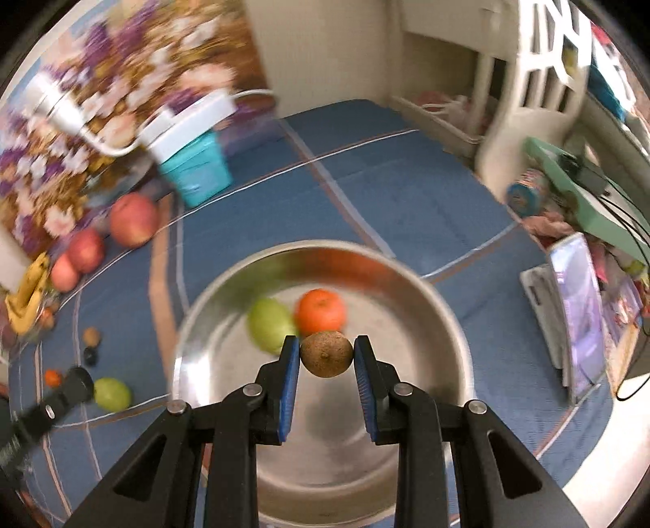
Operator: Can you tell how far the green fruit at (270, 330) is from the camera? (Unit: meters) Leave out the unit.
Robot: 0.180
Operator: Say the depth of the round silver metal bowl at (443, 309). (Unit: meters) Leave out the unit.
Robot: 0.171
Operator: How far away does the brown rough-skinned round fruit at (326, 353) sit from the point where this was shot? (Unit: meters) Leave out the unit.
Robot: 0.116
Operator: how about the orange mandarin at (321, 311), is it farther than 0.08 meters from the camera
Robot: Yes
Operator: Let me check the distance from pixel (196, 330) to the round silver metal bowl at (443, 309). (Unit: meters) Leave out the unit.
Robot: 0.203
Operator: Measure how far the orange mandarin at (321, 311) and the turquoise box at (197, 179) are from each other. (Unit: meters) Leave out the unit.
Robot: 0.241
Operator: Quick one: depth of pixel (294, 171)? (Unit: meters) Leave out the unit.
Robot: 0.310
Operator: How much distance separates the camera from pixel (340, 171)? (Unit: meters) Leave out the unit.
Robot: 0.300
